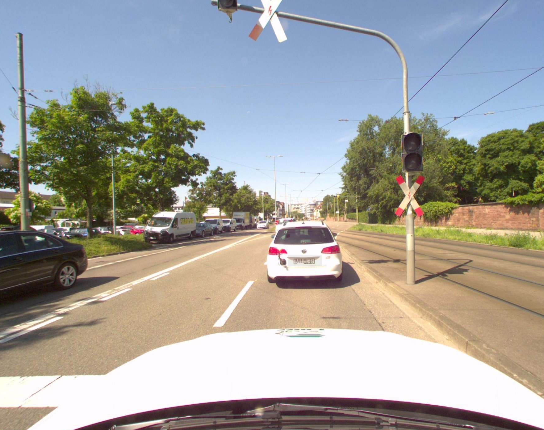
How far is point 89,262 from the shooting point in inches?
323

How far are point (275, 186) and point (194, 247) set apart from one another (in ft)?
79.4

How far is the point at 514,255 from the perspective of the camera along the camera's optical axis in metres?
9.33

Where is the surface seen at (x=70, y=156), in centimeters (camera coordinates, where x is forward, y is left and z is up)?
(1772, 1116, 323)

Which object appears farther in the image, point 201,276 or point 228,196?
point 228,196

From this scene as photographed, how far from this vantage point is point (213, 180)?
161 ft

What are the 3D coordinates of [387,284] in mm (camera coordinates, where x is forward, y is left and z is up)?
(6139, -2461, -1442)

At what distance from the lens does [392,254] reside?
11062 millimetres

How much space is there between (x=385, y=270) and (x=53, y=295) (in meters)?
7.73

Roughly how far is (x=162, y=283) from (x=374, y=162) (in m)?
46.7

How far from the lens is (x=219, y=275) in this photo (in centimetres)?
845

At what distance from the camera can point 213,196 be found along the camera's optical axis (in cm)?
3961

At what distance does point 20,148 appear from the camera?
50.1 feet

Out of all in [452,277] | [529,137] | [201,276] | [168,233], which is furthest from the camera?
[529,137]

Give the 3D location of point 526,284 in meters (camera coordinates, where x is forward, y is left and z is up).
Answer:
(5.47, -4.99, -1.34)

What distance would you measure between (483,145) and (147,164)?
75369 mm

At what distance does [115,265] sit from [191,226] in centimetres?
1586

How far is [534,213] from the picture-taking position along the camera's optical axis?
17158mm

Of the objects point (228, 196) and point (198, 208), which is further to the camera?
point (228, 196)

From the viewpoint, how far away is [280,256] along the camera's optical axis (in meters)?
6.18

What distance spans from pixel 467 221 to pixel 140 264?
1001 inches

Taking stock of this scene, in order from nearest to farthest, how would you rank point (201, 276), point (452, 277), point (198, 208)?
point (452, 277), point (201, 276), point (198, 208)

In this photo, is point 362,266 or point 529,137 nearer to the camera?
point 362,266
